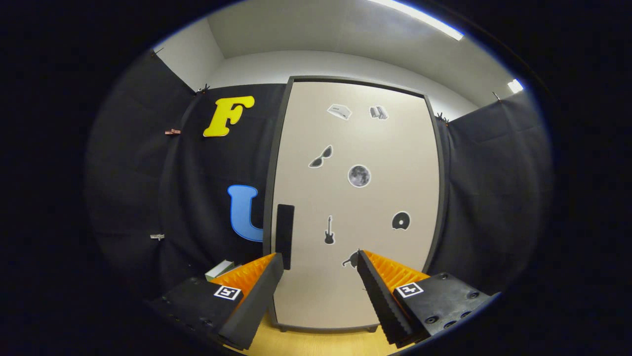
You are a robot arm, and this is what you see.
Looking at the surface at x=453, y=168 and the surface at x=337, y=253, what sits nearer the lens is the surface at x=337, y=253.
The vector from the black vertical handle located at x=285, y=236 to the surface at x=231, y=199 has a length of 0.65 metres.
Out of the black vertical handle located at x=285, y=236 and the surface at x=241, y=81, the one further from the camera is the surface at x=241, y=81.
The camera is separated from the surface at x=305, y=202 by 0.31 metres.
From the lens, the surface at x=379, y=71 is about 1.14 metres away.
